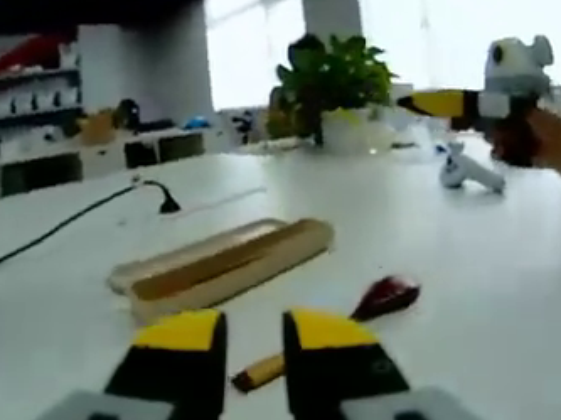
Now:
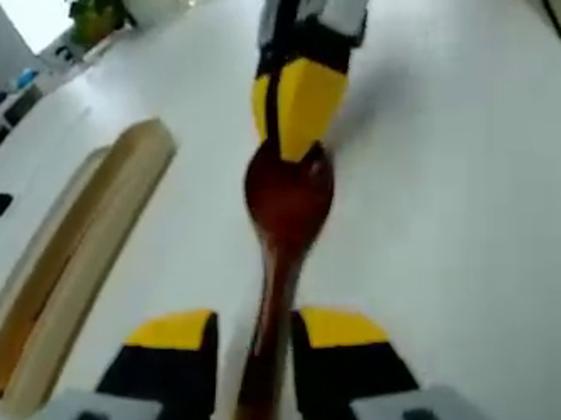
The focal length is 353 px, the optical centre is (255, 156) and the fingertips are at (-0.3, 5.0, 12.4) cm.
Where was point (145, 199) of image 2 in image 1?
[292, 266]
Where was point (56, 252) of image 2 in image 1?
[216, 261]
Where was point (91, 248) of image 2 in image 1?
[243, 274]
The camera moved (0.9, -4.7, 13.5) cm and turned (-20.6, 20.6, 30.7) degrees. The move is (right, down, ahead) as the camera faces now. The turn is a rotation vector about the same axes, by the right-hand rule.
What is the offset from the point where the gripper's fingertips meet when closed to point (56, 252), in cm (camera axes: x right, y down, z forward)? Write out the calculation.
In image 1: (216, 261)
Lens distortion: too large to triangulate
Depth ≈ 20.4 cm
Right of the camera ≈ -13.4 cm
Down from the camera ≈ 6.4 cm
From the fingertips = (right, down, depth) - fingertips = (-13.4, 6.4, 20.4) - (-0.3, 5.0, 12.4) = (-13.1, 1.4, 8.0) cm
Between the fingers? no
